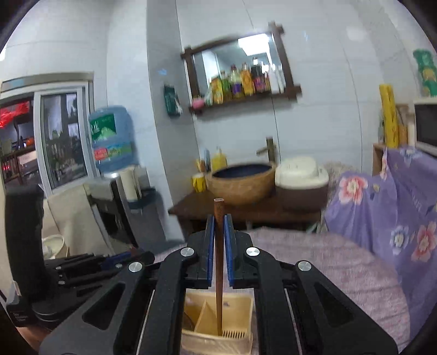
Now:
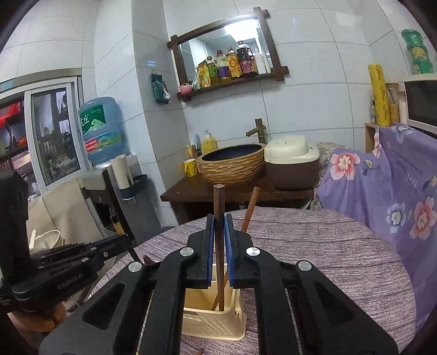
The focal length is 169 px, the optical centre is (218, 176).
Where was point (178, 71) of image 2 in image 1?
[190, 83]
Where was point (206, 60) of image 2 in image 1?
[220, 75]
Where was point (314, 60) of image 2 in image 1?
[327, 79]
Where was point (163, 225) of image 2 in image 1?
[168, 238]
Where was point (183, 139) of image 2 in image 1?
[193, 153]
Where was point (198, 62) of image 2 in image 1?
[212, 76]
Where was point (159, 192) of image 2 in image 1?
[167, 206]
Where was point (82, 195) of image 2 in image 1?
[88, 202]
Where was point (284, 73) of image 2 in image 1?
[297, 92]
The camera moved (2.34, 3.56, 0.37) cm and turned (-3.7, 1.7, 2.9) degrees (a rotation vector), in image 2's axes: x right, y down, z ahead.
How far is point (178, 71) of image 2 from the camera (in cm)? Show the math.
In image 1: (190, 83)
Lens distortion: too large to triangulate
Estimated depth ≈ 104.3 cm
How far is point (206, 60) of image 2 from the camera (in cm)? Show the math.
In image 1: (220, 75)
Lens distortion: too large to triangulate
Estimated depth ≈ 90.0 cm
